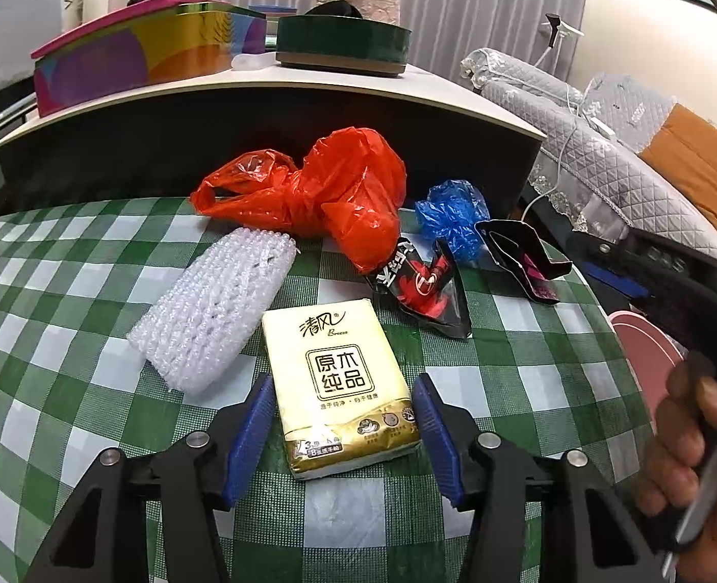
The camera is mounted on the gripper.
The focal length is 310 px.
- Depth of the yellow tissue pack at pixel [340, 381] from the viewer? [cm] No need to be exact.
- Roughly 11 cm from the viewpoint.
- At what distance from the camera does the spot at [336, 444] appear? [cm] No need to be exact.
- Approximately 10 cm.
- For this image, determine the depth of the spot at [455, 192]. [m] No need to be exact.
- Roughly 0.23 m from the viewpoint.
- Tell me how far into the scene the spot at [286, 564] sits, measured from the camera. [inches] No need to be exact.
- It's 3 in away.
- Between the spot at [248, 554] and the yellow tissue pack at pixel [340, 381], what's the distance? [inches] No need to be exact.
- Around 3 in.
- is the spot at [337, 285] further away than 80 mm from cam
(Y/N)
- Y
